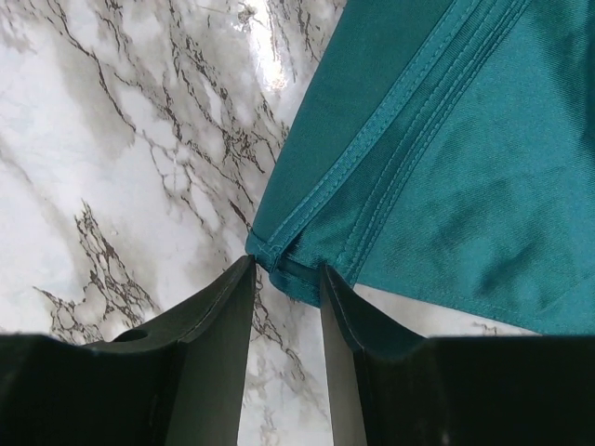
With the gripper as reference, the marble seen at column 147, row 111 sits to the left.
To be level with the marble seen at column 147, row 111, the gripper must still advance 67 mm.
